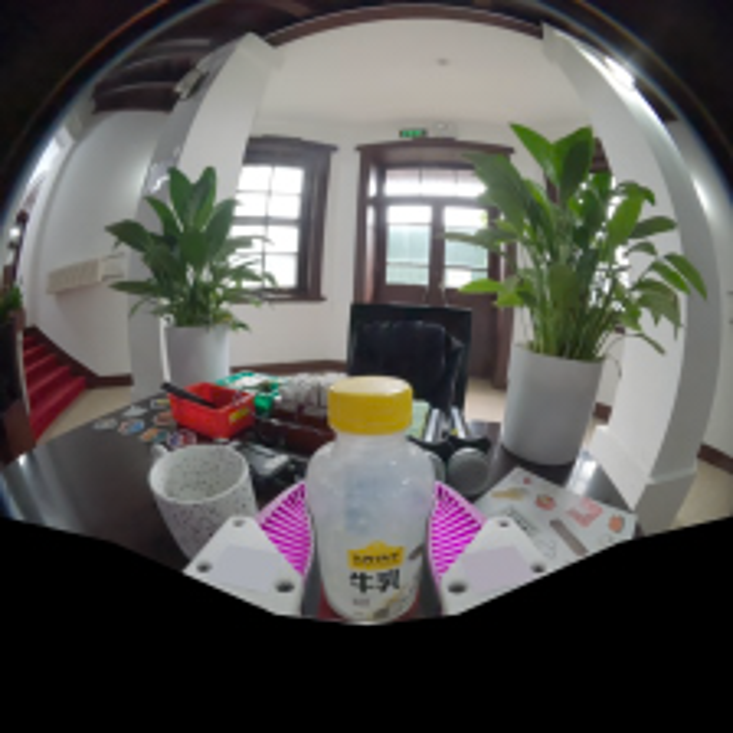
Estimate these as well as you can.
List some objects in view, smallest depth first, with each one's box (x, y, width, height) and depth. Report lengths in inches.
- sticker sheet: [474, 468, 161, 101], 8.4 in
- white speckled mug: [147, 445, 112, 115], 8.9 in
- black headphones: [409, 409, 82, 88], 10.9 in
- round sticker: [118, 419, 26, 16], 14.7 in
- round sticker: [167, 429, 29, 19], 15.1 in
- red plastic basket: [170, 383, 85, 55], 15.9 in
- white potted plant: [105, 167, 170, 219], 20.1 in
- black office chair: [347, 304, 124, 112], 32.8 in

